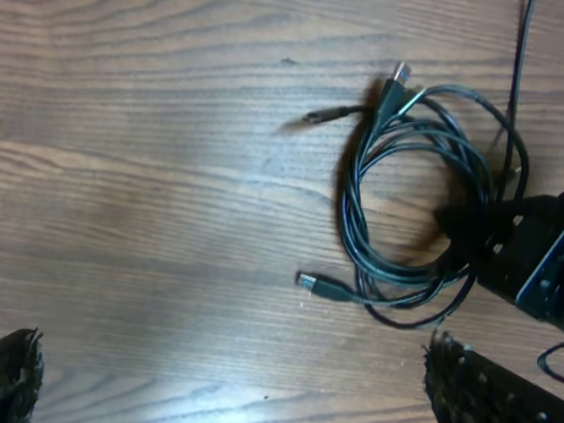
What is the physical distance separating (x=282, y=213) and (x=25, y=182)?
0.611 ft

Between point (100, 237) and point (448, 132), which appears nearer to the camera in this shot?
point (100, 237)

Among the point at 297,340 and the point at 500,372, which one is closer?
the point at 500,372

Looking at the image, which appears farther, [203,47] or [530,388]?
[203,47]

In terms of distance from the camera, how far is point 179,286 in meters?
0.290

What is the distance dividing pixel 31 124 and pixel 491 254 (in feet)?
1.069

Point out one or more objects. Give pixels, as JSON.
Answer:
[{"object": "cables", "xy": [349, 207]}]

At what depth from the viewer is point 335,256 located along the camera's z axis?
1.027ft

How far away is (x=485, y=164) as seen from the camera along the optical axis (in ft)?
1.068

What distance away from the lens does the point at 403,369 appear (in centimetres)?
33.2

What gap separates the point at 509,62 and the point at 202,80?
24.0 centimetres

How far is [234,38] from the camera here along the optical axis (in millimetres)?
285

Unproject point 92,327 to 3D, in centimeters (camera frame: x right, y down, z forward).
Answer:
(-14.0, 8.6, 28.0)

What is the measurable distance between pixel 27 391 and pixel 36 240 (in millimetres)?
220

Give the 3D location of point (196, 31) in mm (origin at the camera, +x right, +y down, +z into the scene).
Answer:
(-62, -129, 279)

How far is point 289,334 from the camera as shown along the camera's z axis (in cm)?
31.0

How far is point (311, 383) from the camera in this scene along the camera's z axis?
31.7 centimetres

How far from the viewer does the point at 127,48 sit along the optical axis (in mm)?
271
